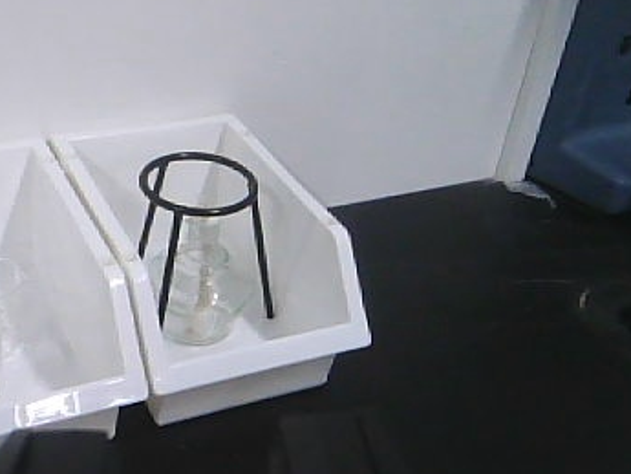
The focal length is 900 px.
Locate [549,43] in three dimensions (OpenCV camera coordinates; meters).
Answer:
(0.214, -0.180, 0.880)

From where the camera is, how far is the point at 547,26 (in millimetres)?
871

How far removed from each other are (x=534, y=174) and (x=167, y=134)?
16.01 inches

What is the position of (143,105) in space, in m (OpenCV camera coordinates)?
(-0.136, -0.105, 0.704)

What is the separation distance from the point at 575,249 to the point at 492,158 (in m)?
0.14

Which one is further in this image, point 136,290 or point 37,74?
point 37,74

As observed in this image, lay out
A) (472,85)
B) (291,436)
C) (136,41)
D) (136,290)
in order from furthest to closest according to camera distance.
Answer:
(472,85), (136,41), (136,290), (291,436)

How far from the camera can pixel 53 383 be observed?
0.60 metres

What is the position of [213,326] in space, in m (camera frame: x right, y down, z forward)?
(-0.075, 0.067, 0.660)

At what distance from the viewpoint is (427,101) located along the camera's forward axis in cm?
85.7

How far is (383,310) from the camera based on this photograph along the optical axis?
743 mm

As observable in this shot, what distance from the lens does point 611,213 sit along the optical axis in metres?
0.89

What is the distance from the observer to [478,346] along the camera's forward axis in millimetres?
721

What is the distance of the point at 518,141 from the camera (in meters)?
0.94

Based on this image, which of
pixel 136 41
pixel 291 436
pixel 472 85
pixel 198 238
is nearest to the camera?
pixel 291 436

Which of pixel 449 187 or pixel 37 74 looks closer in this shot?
pixel 37 74

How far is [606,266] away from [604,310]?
67mm

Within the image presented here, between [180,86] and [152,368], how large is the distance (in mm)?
265

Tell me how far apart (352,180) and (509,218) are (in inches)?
6.06

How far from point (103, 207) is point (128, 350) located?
4.52 inches

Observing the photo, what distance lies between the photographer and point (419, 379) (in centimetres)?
67.6

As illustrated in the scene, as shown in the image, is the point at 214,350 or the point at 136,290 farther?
the point at 214,350

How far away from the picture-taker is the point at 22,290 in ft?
2.18
